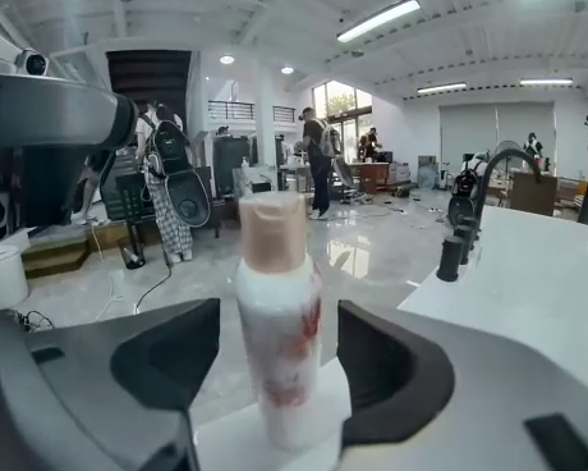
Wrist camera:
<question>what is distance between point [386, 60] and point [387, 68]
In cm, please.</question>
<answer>The distance is about 37.2cm.</answer>
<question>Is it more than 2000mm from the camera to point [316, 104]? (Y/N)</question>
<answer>Y</answer>
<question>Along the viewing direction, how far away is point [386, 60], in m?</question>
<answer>Around 2.805m.</answer>
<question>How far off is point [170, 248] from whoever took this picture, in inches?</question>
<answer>Depth: 63.4in.</answer>
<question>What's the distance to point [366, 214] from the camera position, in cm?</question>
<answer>Around 299.9cm.</answer>
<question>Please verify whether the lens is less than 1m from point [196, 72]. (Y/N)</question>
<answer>N</answer>
